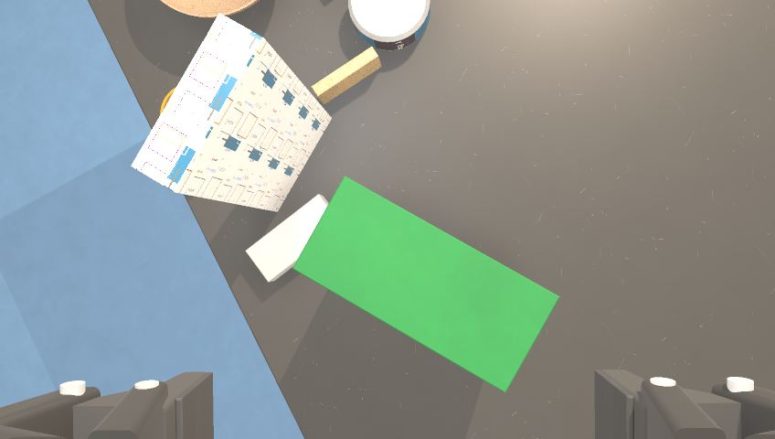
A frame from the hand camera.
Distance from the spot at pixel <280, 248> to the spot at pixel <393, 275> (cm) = 24 centimeters
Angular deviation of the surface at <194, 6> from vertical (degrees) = 35°
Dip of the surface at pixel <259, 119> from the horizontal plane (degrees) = 90°
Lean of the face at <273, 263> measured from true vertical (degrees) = 90°
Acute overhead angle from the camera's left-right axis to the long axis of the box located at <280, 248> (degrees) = 37°
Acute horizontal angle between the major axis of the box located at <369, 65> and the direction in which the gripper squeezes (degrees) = 32°
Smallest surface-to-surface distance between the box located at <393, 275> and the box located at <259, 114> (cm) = 9 centimeters
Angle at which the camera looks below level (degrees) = 85°
